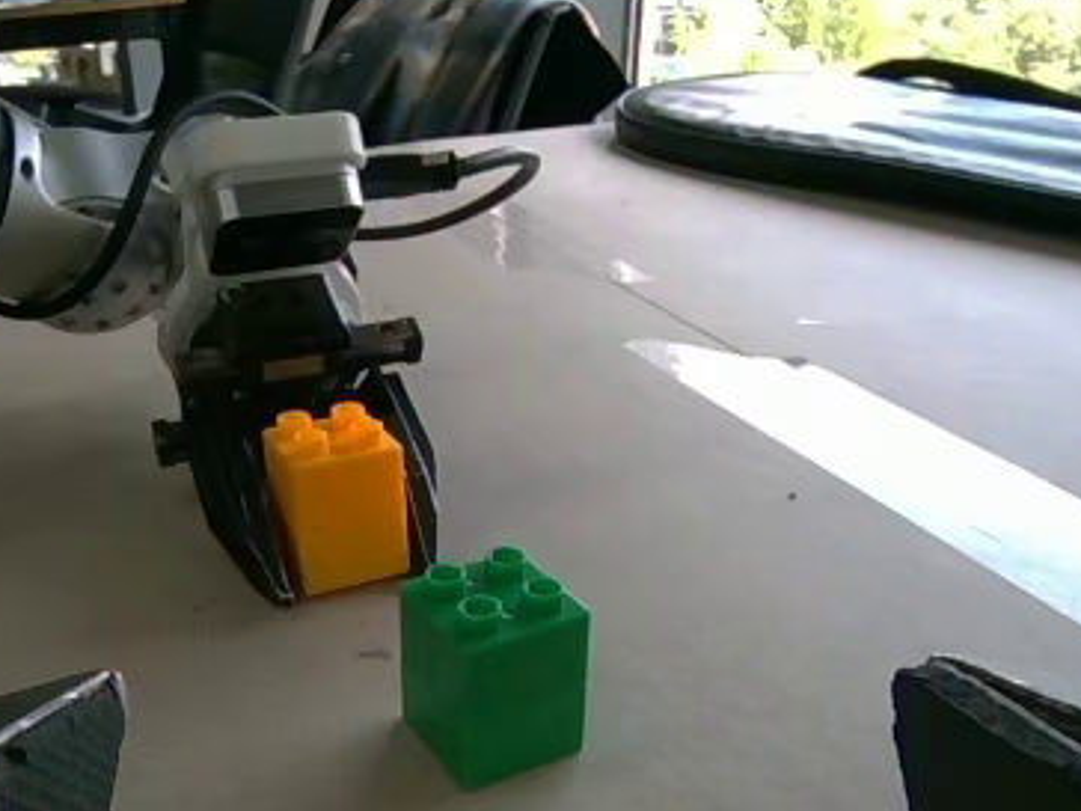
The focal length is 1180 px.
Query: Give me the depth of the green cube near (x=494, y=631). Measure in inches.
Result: 9.8 inches
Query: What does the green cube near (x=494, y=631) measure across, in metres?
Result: 0.042 metres
